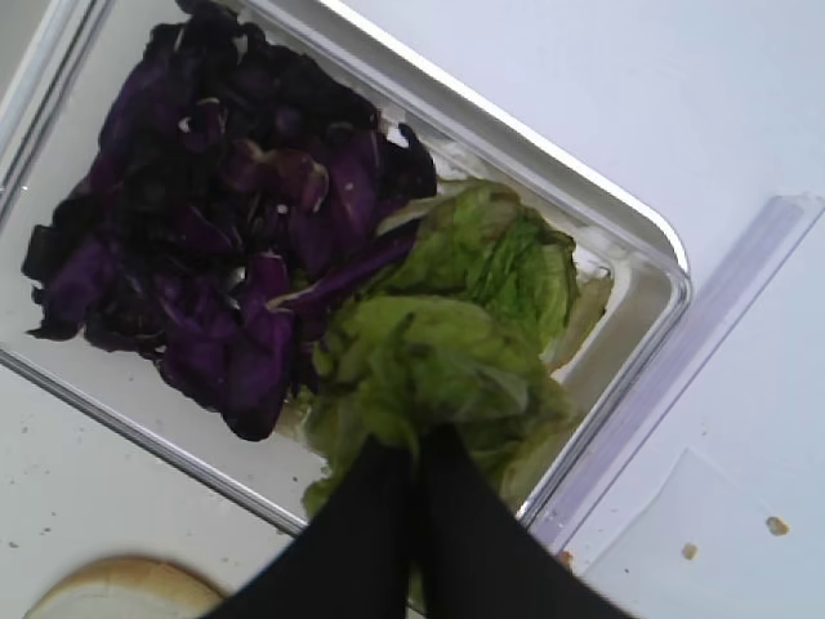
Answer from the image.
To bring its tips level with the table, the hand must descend 123mm.
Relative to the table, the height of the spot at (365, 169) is 24mm.
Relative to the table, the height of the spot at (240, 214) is 21mm.
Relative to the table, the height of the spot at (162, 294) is 31mm.
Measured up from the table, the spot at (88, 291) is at 26mm.
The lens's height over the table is 235mm.
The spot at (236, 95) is 21mm above the table.
